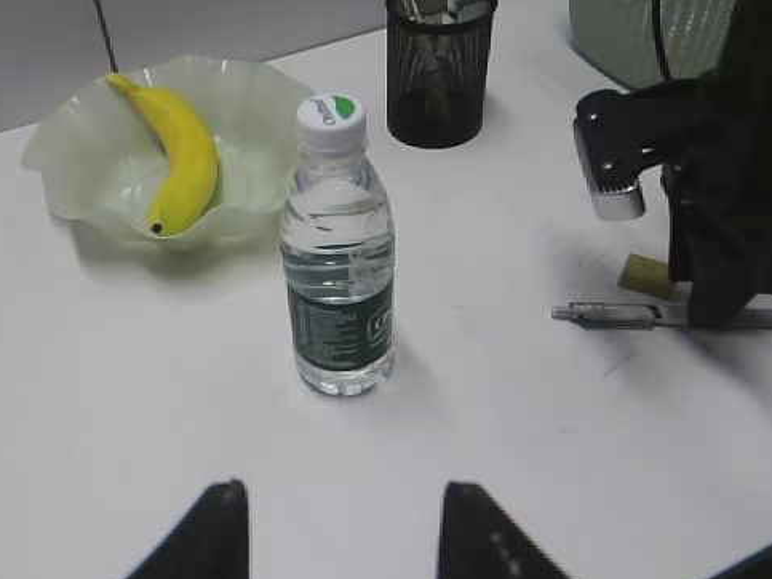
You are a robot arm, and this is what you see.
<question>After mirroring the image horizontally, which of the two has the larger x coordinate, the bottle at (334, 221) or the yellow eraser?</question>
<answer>The bottle</answer>
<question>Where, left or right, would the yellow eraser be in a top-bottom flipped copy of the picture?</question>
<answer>Right</answer>
